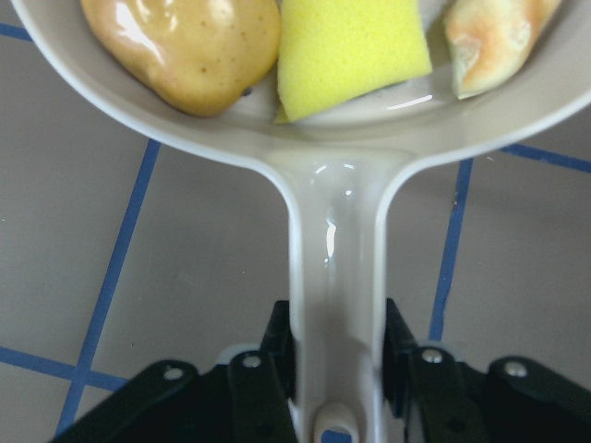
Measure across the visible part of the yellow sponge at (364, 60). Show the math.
True size ≈ 6.0 cm
Endpoints: (279, 60), (429, 60)
Size in the image = 429 − 279 = 150 px
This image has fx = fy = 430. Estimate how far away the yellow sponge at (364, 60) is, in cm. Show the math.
Depth = focal length × true size / size in the image = 430 × 6.0 / 150 = 17.2 cm
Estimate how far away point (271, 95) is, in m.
0.18
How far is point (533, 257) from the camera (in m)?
0.32
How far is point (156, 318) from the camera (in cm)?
30.3
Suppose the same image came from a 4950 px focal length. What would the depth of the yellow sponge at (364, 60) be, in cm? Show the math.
Depth = focal length × true size / size in the image = 4950 × 6.0 / 150 = 198.0 cm
